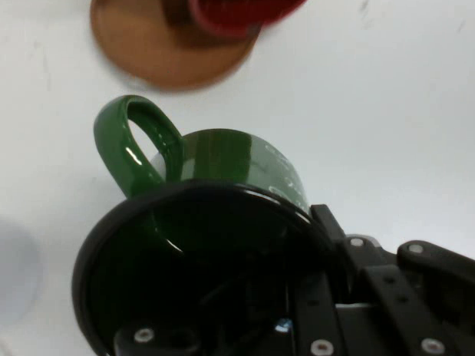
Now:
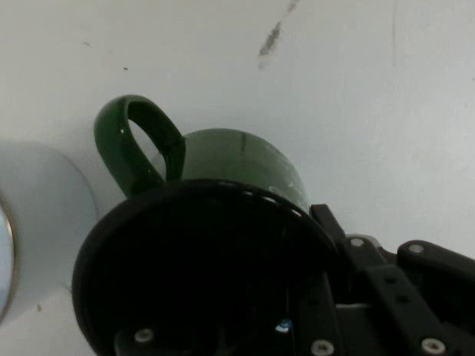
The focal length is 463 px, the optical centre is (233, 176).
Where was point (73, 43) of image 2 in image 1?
[58, 147]
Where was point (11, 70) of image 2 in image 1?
[5, 155]
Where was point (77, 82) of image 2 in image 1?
[52, 175]
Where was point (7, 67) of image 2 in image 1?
[2, 152]
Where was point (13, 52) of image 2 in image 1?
[11, 143]
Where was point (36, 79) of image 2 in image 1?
[21, 166]
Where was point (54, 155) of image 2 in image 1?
[15, 225]
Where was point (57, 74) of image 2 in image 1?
[39, 166]
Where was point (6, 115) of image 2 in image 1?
out of view
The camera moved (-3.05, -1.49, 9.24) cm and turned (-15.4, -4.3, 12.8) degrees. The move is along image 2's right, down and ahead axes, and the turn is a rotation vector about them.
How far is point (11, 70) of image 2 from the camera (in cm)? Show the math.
Match in image 1: (5, 155)
Lens distortion: small
With the camera's turn undone = (5, 155) rotated by (15.4, 4.3, -12.8) degrees = (27, 78)
Parallax in x = 27 - 11 = 16 px
Pixels from centre = 27 - 233 = -206 px
Depth = (focal length · move right - pixels from centre · move ahead) / parallax = (463 · (-3.05) - (-206) · 9.24) / 16 = (-1412.15 - (-1903.44)) / 16 = 491.29 / 16 = 30.7 cm
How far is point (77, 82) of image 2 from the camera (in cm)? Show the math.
Match in image 1: (52, 175)
Lens distortion: small
With the camera's turn undone = (52, 175) rotated by (15.4, 4.3, -12.8) degrees = (77, 87)
Parallax in y = 87 - 82 = 5 px, too small to triangulate
Depth by eye ≈ 30.0 cm
